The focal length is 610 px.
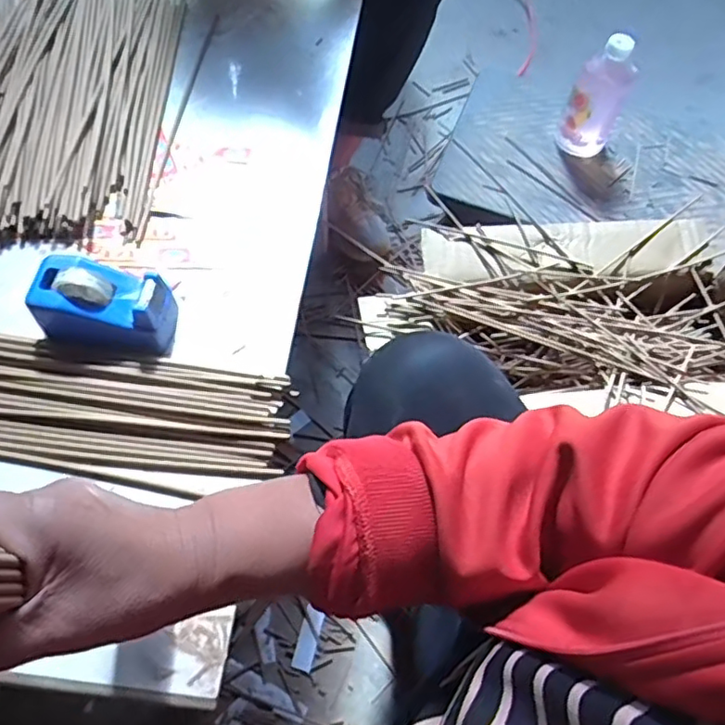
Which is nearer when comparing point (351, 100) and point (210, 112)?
point (210, 112)

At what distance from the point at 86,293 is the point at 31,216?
0.133 meters

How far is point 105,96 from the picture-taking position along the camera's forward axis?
2.028 feet

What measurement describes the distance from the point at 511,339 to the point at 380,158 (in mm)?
608

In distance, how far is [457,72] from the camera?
138.6cm

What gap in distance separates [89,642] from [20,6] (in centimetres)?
72.7

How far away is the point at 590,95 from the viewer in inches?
40.83

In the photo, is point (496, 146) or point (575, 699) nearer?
point (575, 699)

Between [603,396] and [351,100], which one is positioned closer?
[603,396]

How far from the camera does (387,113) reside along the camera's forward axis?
1.272 metres

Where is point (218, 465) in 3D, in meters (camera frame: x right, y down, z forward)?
(-0.106, 0.076, 0.449)

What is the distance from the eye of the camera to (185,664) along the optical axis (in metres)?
0.387

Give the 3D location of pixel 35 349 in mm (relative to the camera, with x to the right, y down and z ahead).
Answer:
(-255, -10, 477)

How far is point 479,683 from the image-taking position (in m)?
0.263

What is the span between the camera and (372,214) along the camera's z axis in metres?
1.072

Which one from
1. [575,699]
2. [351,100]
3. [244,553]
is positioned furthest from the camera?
[351,100]

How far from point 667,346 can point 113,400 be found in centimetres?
65.5

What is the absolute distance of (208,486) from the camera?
0.441 metres

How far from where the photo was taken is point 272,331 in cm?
51.1

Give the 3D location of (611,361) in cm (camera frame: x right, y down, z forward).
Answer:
(30.5, -0.2, 75.0)

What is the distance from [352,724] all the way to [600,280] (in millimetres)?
644

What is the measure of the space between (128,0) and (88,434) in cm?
54.2

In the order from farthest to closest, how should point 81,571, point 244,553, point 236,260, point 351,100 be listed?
point 351,100 → point 236,260 → point 244,553 → point 81,571
